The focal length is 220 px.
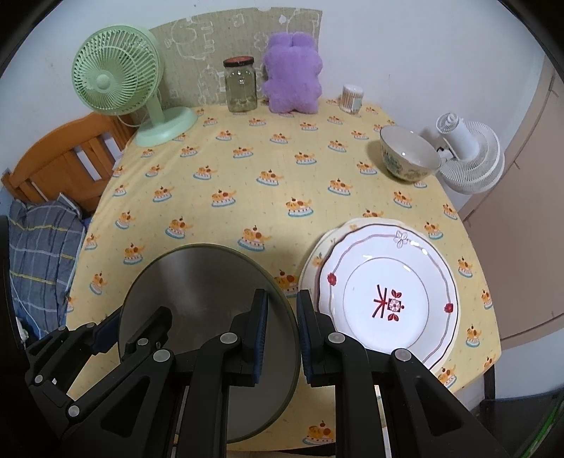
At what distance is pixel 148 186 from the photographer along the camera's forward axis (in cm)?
34.0

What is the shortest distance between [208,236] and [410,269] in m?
0.271

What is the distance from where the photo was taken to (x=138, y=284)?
12.8 centimetres

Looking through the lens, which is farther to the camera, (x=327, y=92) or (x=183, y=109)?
(x=327, y=92)

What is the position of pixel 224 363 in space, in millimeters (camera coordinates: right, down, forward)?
(-20, 43, 67)

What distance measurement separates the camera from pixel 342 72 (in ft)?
1.480

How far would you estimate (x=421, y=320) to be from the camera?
204 mm

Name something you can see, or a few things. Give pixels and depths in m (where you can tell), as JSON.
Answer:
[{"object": "white patterned plate", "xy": [387, 299], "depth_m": 0.221}, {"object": "cream patterned bowl", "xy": [408, 155]}, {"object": "purple plush", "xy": [292, 74], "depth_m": 0.382}, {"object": "cotton-swab pot", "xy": [351, 99], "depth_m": 0.447}, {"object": "yellow tablecloth", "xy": [246, 176], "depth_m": 0.347}, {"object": "white fan", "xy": [468, 155]}]

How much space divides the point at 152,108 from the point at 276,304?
0.535 m

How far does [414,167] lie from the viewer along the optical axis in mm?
285

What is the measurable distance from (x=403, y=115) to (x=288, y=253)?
0.674 metres

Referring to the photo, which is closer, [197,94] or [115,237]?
[115,237]

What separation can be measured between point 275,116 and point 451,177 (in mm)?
593

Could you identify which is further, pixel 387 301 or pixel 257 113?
pixel 257 113

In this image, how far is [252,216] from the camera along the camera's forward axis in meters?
0.306

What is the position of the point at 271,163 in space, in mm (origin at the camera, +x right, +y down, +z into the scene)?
(-16, -137, 365)

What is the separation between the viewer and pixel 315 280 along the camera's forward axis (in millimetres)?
215

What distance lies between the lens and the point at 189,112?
1.468 ft
